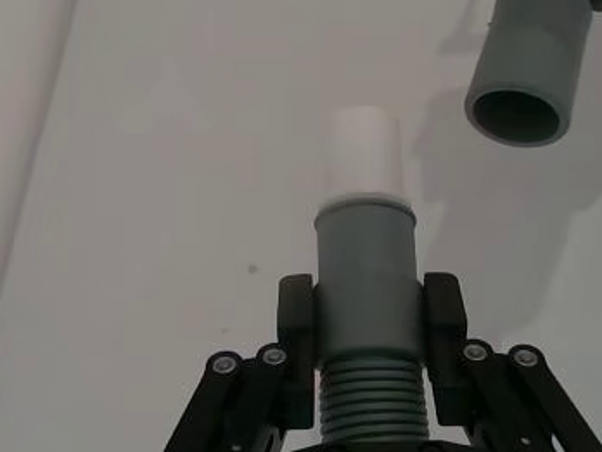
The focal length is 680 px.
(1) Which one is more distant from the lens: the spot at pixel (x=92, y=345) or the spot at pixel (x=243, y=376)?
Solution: The spot at pixel (x=92, y=345)
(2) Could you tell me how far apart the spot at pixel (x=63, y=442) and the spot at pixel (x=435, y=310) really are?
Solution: 21 cm
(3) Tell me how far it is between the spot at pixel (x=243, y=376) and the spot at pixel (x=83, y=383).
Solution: 19 cm
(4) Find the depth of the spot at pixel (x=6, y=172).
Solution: 40 cm
